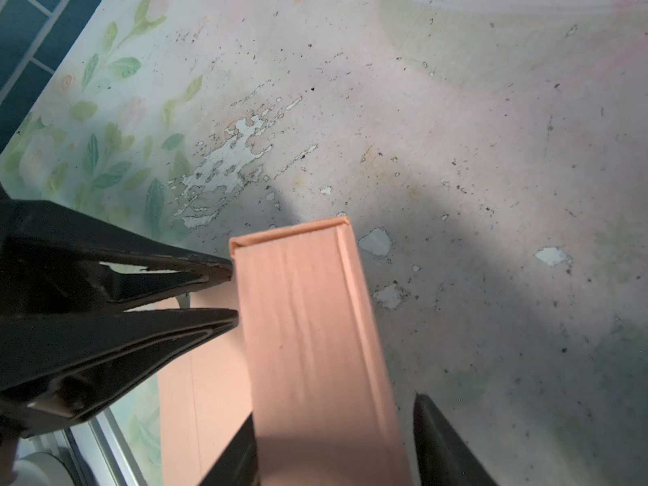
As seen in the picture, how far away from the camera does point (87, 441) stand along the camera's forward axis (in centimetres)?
24.6

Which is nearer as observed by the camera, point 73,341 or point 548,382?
point 73,341

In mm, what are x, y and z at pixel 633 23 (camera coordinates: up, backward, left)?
(124, -158, -186)

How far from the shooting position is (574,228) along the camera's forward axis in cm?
14.8

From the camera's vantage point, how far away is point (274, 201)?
226mm

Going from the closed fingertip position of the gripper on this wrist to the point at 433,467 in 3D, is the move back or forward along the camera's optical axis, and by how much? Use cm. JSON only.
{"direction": "back", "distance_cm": 2.2}

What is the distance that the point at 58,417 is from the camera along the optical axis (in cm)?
11.5

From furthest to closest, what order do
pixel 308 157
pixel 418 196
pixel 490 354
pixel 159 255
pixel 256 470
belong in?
pixel 308 157 → pixel 418 196 → pixel 490 354 → pixel 159 255 → pixel 256 470

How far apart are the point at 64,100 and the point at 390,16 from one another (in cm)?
40.7

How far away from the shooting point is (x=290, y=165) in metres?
0.227

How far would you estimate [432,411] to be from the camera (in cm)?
8.1

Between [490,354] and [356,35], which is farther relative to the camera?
[356,35]

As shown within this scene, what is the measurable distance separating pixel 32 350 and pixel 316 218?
15.4cm

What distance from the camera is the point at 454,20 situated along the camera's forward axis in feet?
0.659

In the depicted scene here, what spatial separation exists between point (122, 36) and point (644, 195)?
1.669ft

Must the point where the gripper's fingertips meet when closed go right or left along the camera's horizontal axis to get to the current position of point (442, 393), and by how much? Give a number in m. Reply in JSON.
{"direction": "right", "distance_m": 0.066}

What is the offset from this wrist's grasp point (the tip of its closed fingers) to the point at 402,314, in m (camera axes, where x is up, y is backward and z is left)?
(0.011, -0.080, -0.046)

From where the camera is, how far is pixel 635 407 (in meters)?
0.122

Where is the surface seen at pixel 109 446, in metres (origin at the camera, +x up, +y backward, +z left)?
(-0.161, -0.237, 0.181)

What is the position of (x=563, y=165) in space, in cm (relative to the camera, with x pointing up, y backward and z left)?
(4.3, -15.6, -14.3)

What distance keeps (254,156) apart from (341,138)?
0.078 m

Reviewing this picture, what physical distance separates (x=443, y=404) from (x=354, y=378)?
11.2 centimetres

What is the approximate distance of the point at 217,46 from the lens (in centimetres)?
28.9

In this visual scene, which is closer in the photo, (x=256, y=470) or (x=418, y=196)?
(x=256, y=470)

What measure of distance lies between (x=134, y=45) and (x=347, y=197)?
32.9 cm

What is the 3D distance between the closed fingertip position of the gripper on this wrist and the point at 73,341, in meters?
0.092

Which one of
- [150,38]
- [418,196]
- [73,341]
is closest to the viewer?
[73,341]
